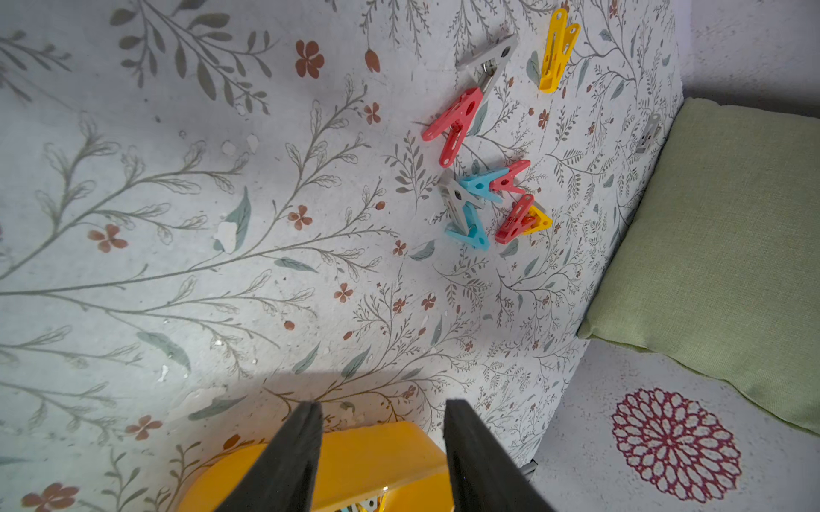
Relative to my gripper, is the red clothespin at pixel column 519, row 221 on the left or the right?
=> Right, no doubt.
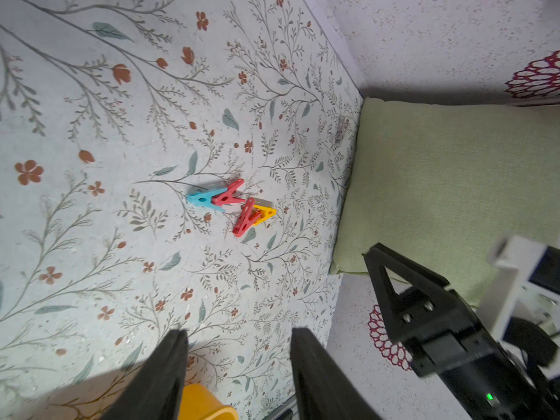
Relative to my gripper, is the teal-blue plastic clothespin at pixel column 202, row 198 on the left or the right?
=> Left, no doubt.
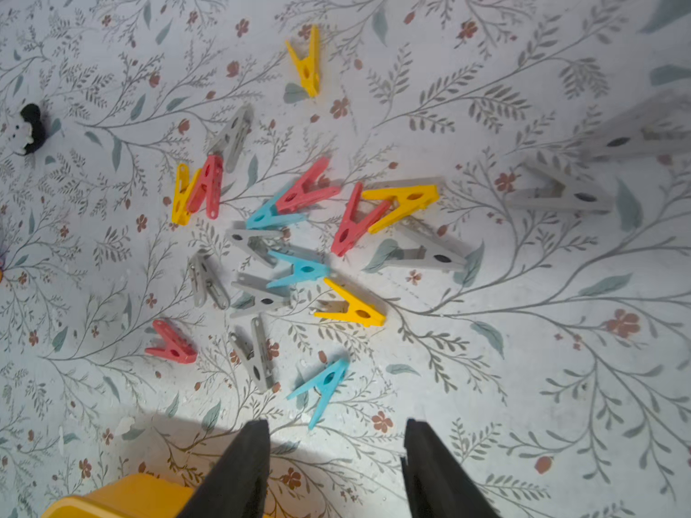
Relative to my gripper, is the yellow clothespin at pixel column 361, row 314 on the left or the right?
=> Right, no doubt.
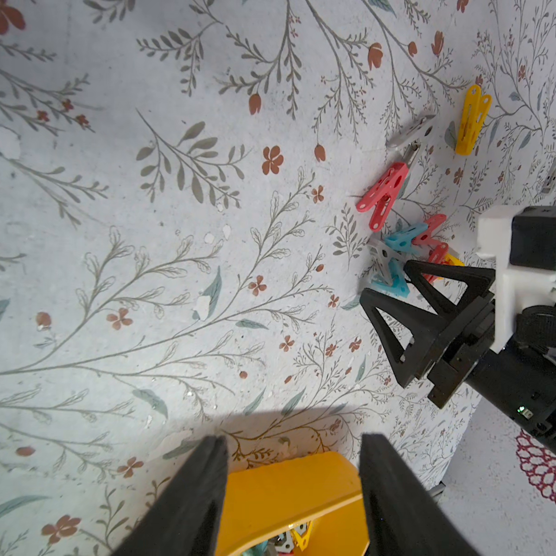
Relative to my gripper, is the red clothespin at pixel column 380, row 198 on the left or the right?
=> Right, no doubt.
